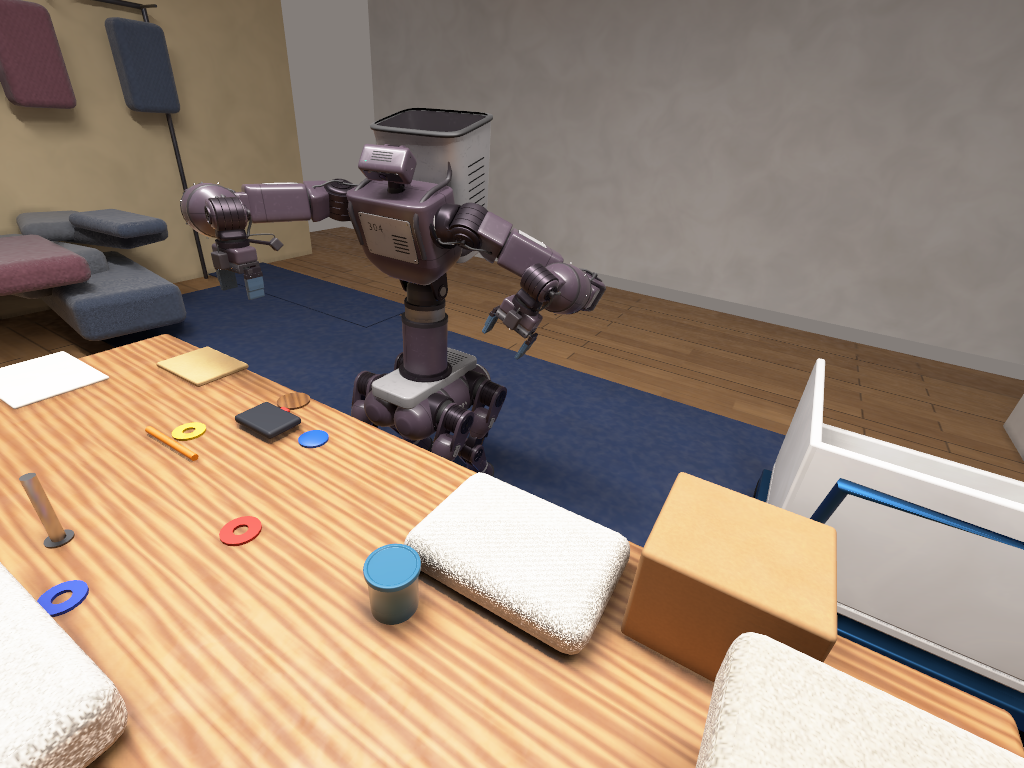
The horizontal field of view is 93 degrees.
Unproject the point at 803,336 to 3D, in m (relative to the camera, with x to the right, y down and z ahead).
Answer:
(2.458, -0.400, 4.133)

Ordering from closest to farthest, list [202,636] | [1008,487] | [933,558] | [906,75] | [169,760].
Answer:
1. [169,760]
2. [202,636]
3. [933,558]
4. [1008,487]
5. [906,75]

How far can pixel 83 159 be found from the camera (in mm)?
3465

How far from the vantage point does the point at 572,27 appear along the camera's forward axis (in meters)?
4.636

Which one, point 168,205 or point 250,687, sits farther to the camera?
point 168,205

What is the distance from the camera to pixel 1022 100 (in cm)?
338.6

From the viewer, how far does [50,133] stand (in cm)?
328.0

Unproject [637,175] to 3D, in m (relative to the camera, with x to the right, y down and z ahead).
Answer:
(1.240, -2.060, 4.842)

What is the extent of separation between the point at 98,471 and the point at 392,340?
250.3 cm

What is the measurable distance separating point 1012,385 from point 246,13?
6623 millimetres

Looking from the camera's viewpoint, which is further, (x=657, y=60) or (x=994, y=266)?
(x=657, y=60)

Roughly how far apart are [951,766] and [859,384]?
361.3 cm

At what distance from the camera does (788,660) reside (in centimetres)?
48.4

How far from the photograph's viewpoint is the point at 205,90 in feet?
13.092

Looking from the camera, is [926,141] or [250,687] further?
[926,141]

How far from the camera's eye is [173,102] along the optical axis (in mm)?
3597

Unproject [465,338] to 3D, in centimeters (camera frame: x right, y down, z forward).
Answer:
(-33.9, -33.2, 357.3)

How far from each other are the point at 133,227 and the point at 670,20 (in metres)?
4.448

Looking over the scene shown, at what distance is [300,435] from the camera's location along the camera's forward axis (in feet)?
3.752

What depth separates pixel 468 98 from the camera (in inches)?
213.88

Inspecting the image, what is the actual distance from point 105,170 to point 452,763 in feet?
15.212

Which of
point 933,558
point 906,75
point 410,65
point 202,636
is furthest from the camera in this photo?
point 410,65

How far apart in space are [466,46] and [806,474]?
18.340 feet
